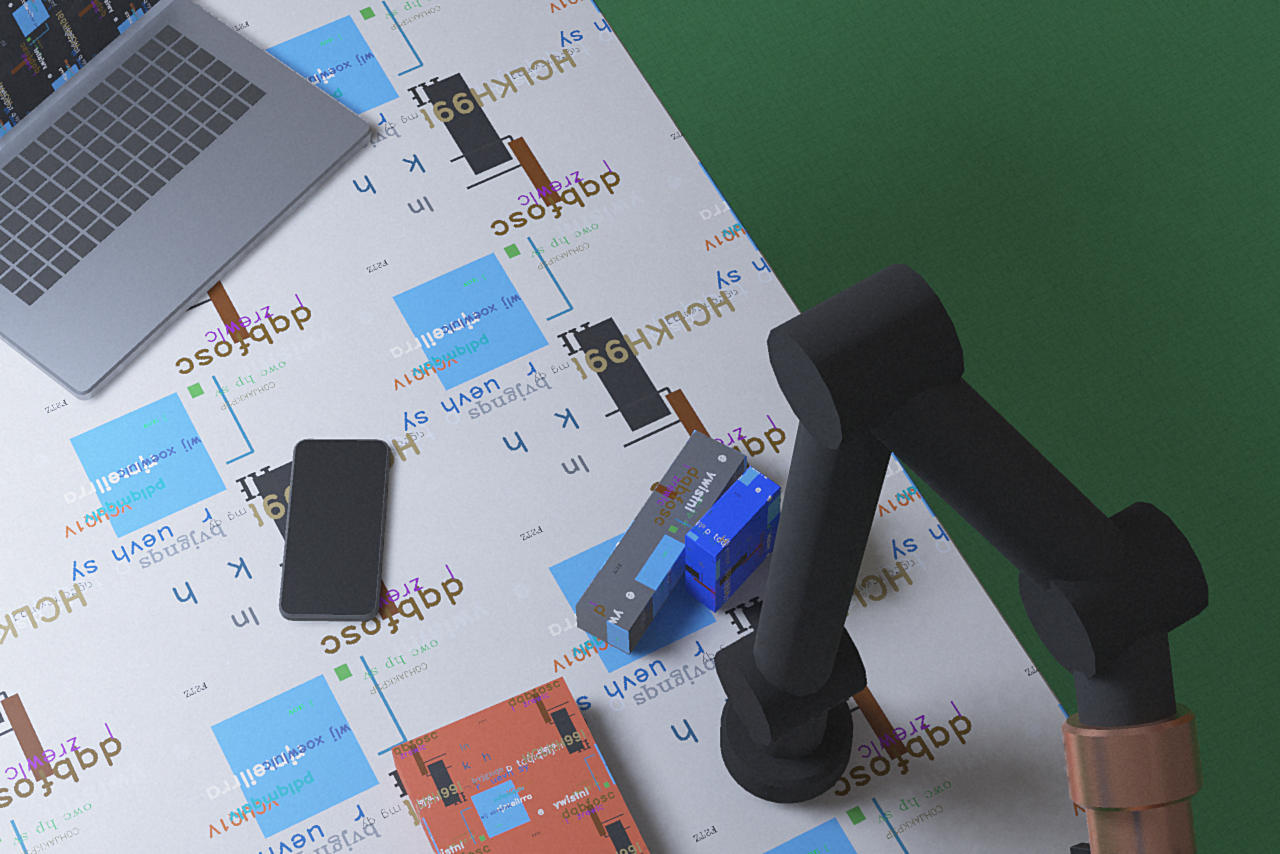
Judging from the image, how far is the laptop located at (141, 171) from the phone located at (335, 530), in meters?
0.36 metres
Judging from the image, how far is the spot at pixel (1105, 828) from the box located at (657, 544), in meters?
0.55 metres
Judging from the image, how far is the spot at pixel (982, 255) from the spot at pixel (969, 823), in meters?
1.37 metres
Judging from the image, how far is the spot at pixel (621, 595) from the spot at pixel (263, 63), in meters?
0.58 metres
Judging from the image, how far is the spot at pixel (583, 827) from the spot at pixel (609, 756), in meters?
0.07 metres
